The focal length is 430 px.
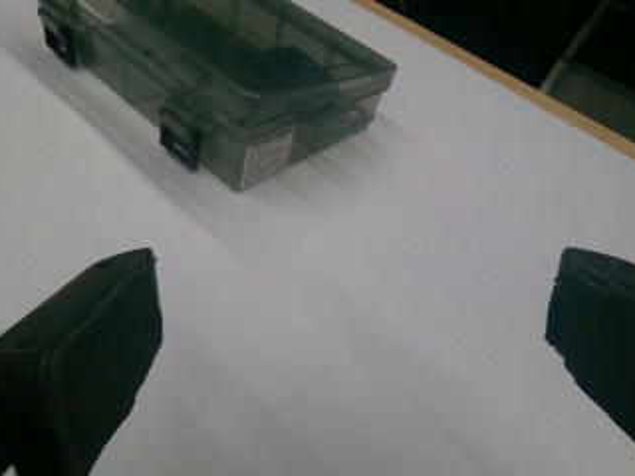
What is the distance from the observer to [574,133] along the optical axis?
1.276 ft

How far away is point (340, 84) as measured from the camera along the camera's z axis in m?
0.23

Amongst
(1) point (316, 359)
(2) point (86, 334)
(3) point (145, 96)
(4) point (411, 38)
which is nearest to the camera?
(2) point (86, 334)

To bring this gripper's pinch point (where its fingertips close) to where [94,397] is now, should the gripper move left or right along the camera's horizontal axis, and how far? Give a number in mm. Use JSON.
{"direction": "left", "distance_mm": 42}

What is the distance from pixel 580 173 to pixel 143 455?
0.35 m

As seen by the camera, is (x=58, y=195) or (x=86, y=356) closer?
(x=86, y=356)

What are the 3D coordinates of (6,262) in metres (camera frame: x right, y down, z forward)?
(-0.124, 0.010, 0.170)

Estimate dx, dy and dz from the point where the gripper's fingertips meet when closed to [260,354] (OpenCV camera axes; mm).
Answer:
(-31, 40, 59)

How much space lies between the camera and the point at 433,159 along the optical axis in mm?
300

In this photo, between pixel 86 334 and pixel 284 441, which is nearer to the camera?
pixel 86 334

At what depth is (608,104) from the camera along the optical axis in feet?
4.87

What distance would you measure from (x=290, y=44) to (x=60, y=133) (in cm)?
17.1

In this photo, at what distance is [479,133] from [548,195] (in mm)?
73

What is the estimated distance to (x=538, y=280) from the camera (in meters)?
0.24

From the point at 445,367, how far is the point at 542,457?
0.162ft

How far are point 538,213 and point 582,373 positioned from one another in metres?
0.23

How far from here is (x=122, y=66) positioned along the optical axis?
24.0 cm

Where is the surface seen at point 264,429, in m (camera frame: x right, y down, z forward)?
(-0.019, 0.068, 0.153)

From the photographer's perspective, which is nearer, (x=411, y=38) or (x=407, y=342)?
(x=407, y=342)

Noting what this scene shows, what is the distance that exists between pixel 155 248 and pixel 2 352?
0.14 metres

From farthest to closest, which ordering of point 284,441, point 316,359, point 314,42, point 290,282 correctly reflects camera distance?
1. point 314,42
2. point 290,282
3. point 316,359
4. point 284,441

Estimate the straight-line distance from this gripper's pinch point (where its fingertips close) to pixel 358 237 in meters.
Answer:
0.12

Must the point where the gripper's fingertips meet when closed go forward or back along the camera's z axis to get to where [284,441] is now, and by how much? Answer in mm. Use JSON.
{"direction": "forward", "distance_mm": 39}

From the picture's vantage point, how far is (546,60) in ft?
5.05

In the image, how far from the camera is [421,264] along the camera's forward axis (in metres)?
0.23

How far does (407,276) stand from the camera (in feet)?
0.72

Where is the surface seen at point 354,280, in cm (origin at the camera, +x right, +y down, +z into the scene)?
(1.8, 2.1, 20.9)
